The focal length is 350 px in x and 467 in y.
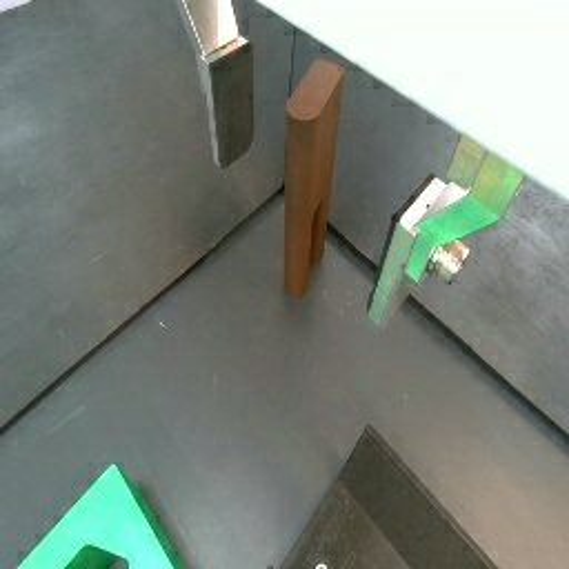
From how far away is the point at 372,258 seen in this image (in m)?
0.355

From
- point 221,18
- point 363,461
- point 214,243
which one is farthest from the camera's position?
point 214,243

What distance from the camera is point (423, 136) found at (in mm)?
334

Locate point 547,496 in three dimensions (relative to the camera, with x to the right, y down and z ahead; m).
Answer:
(0.205, 0.120, 0.262)

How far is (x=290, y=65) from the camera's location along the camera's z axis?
0.409 metres

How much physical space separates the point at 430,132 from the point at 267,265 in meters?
0.186

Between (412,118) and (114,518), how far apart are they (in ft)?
1.154

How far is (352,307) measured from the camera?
0.342 m

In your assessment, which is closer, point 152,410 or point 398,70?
point 398,70

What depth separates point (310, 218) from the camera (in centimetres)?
28.6

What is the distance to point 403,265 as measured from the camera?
4.49 inches

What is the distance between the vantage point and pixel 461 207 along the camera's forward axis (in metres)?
0.096

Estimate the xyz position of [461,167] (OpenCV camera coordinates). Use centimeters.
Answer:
(5.0, -2.4, 9.4)

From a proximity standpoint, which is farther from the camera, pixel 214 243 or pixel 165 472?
pixel 214 243

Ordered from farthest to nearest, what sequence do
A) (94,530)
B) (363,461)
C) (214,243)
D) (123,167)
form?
(214,243) > (123,167) > (363,461) > (94,530)

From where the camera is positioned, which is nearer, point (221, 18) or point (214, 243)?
point (221, 18)

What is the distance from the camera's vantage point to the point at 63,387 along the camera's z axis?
0.988 feet

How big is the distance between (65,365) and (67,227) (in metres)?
0.090

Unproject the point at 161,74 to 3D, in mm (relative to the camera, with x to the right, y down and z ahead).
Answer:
(-112, -154, 333)

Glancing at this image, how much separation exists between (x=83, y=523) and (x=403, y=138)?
35.3cm

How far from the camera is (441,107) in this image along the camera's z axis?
0.232 ft

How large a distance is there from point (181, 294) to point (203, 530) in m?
0.165

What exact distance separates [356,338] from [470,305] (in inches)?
4.03
